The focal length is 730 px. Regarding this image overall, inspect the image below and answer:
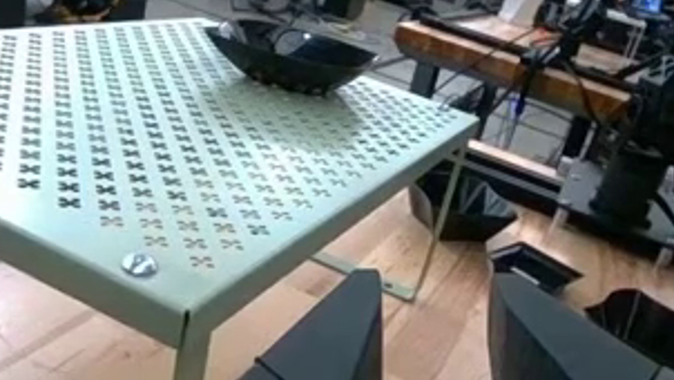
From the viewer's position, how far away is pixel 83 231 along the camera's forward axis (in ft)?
0.67

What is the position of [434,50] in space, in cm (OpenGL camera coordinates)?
(22.0, 31.3, -161.4)

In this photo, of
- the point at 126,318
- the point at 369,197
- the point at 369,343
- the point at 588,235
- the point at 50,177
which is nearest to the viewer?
the point at 369,343

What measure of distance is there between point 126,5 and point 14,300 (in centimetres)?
334.0

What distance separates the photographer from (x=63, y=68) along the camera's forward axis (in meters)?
0.34

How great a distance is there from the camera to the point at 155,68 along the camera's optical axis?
375 millimetres

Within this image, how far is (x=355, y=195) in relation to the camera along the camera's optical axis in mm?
279

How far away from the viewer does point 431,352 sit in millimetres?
447

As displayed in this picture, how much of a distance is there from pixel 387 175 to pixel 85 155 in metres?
0.12

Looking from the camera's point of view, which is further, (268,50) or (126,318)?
(268,50)

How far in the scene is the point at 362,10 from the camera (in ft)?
14.56

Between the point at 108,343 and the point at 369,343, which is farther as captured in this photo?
the point at 108,343

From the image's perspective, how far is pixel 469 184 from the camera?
0.67 metres

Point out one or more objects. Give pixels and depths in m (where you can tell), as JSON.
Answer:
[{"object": "shelf", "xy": [68, 137], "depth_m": 0.264}, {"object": "plate", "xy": [293, 52]}]

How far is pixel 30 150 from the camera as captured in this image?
0.25m

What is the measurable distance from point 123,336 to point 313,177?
6.52 inches

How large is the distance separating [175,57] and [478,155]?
47.8 cm

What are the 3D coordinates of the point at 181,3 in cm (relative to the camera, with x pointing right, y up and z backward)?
(-80.1, 97.0, -380.9)
